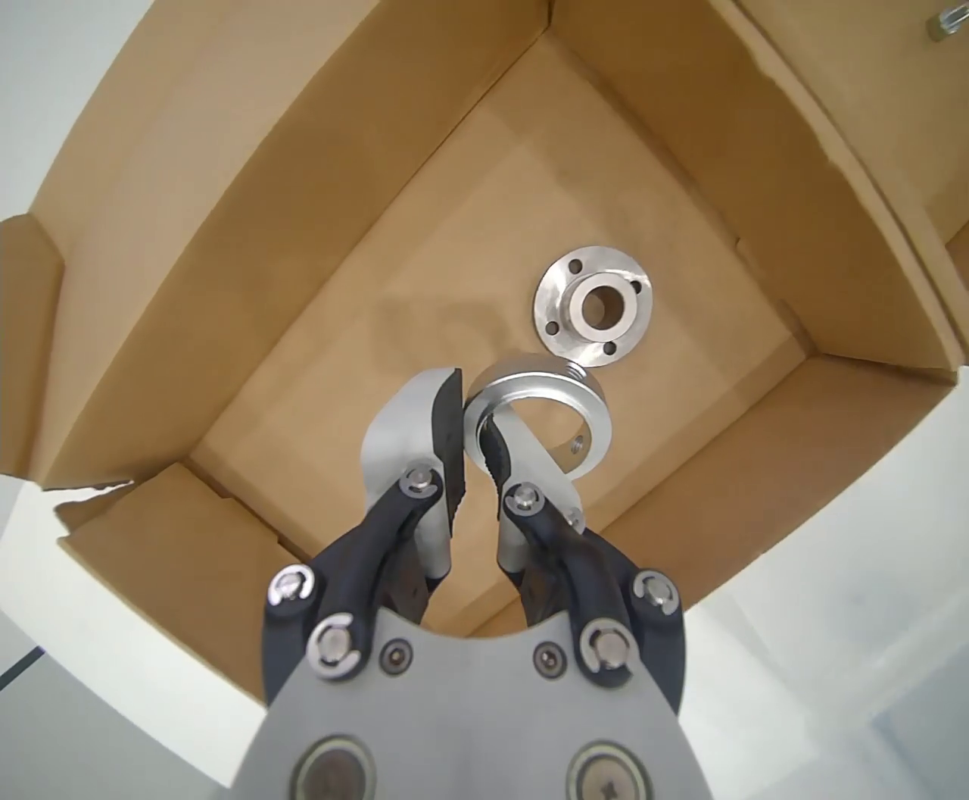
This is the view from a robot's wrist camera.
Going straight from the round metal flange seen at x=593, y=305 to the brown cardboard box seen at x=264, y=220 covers 14 centimetres.
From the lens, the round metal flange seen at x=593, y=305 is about 18 centimetres away.
